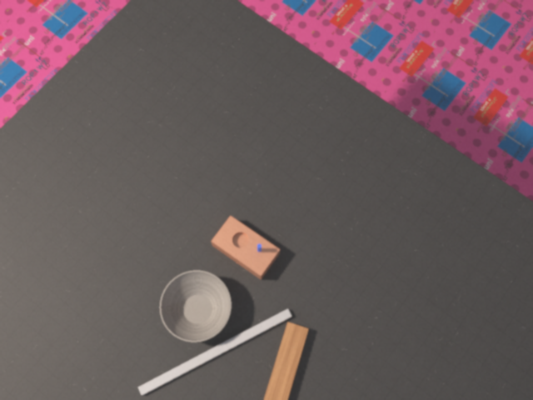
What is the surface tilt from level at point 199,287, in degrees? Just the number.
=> 46
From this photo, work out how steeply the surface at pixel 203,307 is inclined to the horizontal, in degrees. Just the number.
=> 0
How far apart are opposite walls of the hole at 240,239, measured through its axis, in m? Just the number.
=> 0.02
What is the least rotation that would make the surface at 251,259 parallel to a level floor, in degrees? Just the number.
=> 0
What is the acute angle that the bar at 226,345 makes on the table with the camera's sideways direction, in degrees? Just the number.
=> 27
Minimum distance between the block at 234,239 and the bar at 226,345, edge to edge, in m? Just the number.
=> 0.05
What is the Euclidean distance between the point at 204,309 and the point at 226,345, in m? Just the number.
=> 0.05
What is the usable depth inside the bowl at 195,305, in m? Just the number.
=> 0.03
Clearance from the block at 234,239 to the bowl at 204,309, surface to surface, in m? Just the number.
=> 0.04
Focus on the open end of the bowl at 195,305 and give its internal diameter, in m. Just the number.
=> 0.09
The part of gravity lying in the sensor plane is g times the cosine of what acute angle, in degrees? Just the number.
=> 72
